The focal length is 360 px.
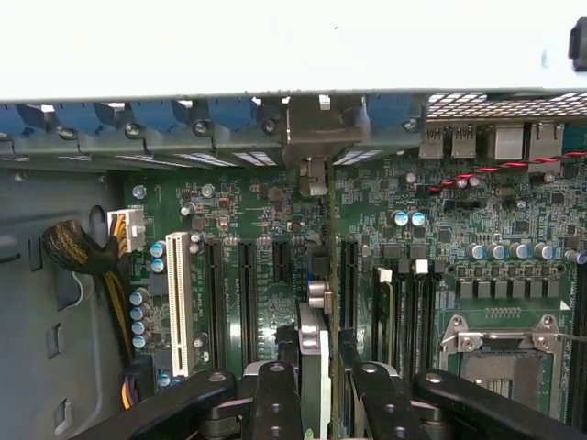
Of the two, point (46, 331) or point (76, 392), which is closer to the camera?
point (46, 331)

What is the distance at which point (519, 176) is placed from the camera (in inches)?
8.35

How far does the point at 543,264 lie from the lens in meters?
0.217

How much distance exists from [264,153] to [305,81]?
0.212 feet

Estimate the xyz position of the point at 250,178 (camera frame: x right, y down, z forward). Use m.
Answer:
(-0.025, -0.028, 0.215)

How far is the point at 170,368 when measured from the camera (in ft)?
0.733

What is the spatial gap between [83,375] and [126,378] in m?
0.025

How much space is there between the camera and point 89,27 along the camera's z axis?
62mm

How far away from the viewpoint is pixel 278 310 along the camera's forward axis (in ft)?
0.731

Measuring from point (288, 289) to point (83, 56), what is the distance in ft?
0.578

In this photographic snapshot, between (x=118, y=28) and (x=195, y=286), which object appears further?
(x=195, y=286)

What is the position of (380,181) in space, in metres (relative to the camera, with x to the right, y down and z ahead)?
(0.052, -0.026, 0.214)

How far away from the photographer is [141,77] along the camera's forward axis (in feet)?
0.211

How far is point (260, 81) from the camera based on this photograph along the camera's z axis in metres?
0.064

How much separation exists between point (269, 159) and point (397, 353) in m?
0.148

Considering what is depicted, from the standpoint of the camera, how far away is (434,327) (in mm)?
222

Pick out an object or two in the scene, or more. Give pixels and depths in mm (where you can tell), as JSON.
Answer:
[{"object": "green motherboard", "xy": [459, 221], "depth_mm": 215}, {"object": "gpu", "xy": [315, 363]}]

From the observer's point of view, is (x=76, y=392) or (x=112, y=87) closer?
(x=112, y=87)
